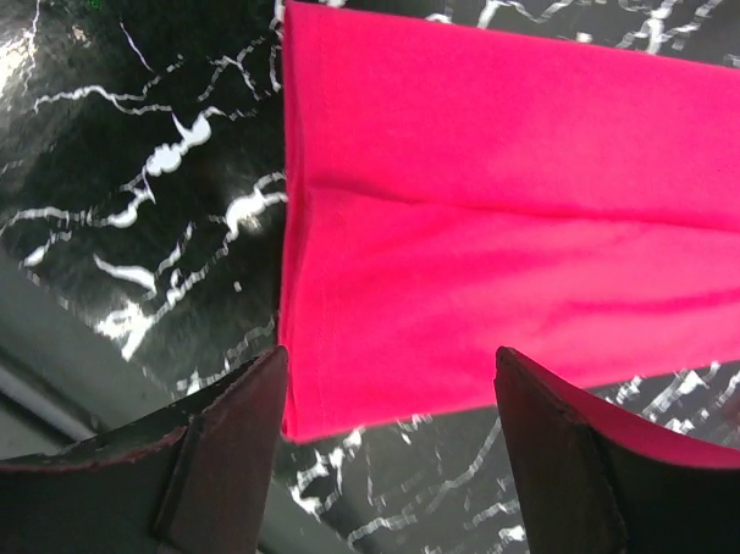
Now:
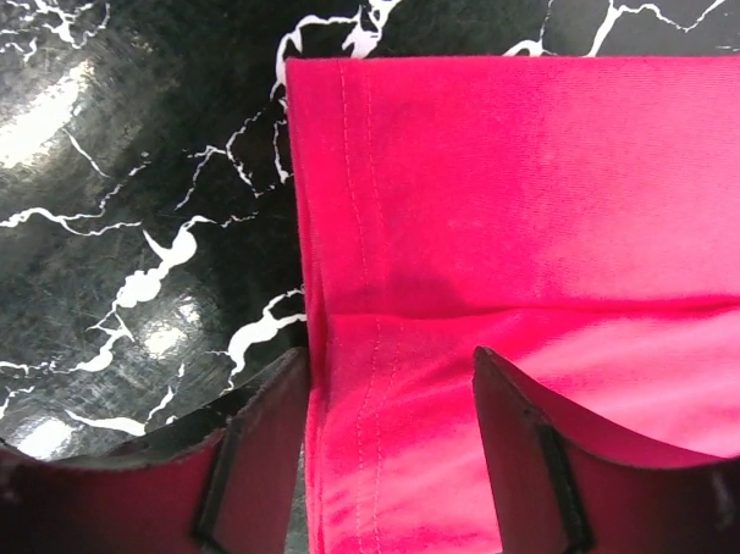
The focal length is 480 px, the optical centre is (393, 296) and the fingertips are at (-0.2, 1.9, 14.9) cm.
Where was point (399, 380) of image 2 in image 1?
[356, 246]
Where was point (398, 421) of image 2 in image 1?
[350, 282]
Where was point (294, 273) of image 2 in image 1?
[278, 160]
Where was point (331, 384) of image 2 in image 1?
[305, 243]
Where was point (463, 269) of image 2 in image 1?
[397, 166]
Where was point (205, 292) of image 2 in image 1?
[213, 168]
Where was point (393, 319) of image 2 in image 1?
[351, 197]
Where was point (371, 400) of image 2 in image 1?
[334, 262]
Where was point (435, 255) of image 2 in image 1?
[379, 153]
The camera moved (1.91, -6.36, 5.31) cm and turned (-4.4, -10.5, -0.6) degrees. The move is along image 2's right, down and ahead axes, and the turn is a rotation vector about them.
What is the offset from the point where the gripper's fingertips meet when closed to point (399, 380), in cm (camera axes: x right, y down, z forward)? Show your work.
Match in image 1: (356, 246)
Lens distortion: small
Without the rotation = (356, 246) rotated by (4.4, 10.5, 0.6) degrees = (445, 208)
Shift in y = 208 - 380 = -172 px
Pixels from centre = 208 - 296 = -88 px
Depth = (focal length · move down - pixels from centre · move ahead) / shift = (480 · (-6.36) - (-88) · 5.31) / (-172) = (-3052.8 - (-467.28)) / (-172) = -2585.52 / (-172) = 15.0 cm
Right of the camera = (x - centre x) · depth / focal length = (399 - 393) · 15.0 / 480 = 0.2 cm
Down from the camera = (y - centre y) · depth / focal length = (380 - 296) · 15.0 / 480 = 2.6 cm
From the fingertips = (right, down, depth) - fingertips = (0.2, 2.6, 15.0) - (-0.2, 1.9, 14.9) = (0.4, 0.7, 0.1) cm
Between the fingers? yes
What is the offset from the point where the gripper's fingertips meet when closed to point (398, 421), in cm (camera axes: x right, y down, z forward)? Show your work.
Match in image 1: (350, 282)
Lens distortion: small
Without the rotation = (350, 282) rotated by (4.4, 10.5, 0.6) degrees = (439, 245)
Shift in y = 245 - 421 = -176 px
Pixels from centre = 245 - 296 = -51 px
Depth = (focal length · move down - pixels from centre · move ahead) / shift = (480 · (-6.36) - (-51) · 5.31) / (-176) = (-3052.8 - (-270.81)) / (-176) = -2781.99 / (-176) = 15.8 cm
Right of the camera = (x - centre x) · depth / focal length = (398 - 393) · 15.8 / 480 = 0.2 cm
Down from the camera = (y - centre y) · depth / focal length = (421 - 296) · 15.8 / 480 = 4.1 cm
From the fingertips = (right, down, depth) - fingertips = (0.2, 4.1, 15.8) - (-0.2, 1.9, 14.9) = (0.4, 2.2, 0.9) cm
Between the fingers? no
